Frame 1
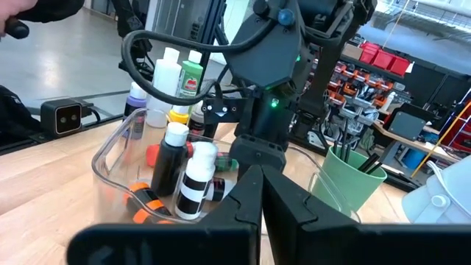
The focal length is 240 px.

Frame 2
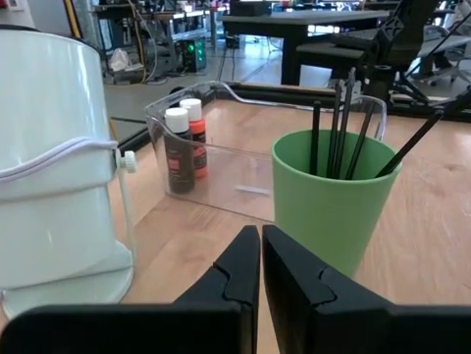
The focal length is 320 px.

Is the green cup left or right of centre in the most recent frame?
Right.
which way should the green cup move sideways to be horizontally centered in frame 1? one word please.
Left.
